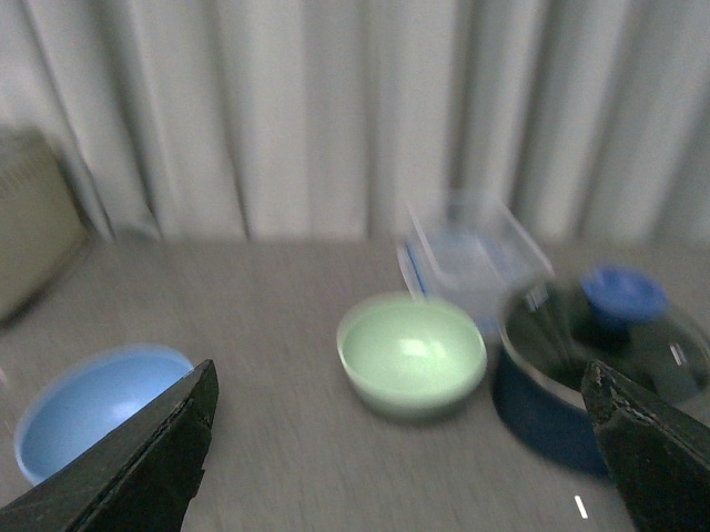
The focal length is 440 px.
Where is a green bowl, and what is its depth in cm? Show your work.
Pixel: (413, 354)
Edge pixels: (340, 356), (485, 356)
Size in pixels = 485 - 340 = 145 px
True size: about 13.4 cm
Depth = focal length * true size / size in pixels = 440 * 13.4 / 145 = 40.7 cm
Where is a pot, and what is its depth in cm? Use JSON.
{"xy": [612, 316], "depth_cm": 34.4}
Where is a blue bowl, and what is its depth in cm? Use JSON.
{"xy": [104, 390], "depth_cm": 40.7}
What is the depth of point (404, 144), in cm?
62.7
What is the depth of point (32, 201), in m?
0.550
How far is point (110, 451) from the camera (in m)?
0.071
